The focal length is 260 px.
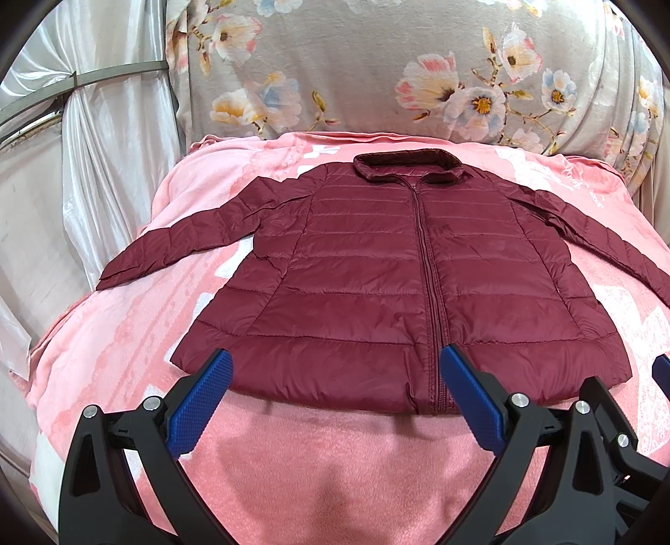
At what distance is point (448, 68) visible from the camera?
0.47 m

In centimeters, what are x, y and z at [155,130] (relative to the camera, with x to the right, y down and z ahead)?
(-50.0, -39.5, 51.0)

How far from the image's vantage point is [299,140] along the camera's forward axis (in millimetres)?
712

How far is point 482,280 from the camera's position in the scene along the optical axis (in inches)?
9.71

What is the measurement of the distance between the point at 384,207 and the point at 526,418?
1.293 ft

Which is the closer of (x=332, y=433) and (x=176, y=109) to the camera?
(x=332, y=433)

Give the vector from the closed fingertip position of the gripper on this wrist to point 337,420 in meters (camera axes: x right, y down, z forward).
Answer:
(0.003, 0.086, 0.055)

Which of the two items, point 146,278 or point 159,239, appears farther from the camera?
point 159,239

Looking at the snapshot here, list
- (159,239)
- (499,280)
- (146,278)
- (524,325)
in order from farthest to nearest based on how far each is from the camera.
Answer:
(159,239) > (146,278) > (499,280) > (524,325)

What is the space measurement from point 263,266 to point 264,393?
0.582ft

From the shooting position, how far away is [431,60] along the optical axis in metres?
0.46

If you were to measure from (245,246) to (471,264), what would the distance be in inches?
12.88

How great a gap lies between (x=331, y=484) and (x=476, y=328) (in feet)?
0.56

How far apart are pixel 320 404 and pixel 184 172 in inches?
26.79

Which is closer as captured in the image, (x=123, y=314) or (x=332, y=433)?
(x=332, y=433)

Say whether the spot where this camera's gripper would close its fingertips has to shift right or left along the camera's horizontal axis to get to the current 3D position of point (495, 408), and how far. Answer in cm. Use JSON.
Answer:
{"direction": "right", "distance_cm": 5.2}

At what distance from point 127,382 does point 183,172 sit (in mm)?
576

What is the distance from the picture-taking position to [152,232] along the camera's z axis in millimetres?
454

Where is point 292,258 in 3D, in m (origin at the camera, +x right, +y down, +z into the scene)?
(-0.055, -0.017, 0.332)

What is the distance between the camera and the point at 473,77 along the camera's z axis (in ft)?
1.55

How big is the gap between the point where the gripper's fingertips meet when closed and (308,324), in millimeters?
106

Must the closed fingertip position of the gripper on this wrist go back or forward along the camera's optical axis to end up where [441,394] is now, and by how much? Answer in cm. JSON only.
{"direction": "forward", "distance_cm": 2.6}

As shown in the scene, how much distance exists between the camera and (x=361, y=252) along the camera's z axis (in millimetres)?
318

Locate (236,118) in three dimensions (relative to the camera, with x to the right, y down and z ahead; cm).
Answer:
(-30.5, -47.8, 66.2)

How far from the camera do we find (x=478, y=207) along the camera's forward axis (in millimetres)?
391

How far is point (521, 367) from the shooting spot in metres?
0.15

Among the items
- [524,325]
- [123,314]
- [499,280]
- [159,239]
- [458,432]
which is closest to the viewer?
[458,432]
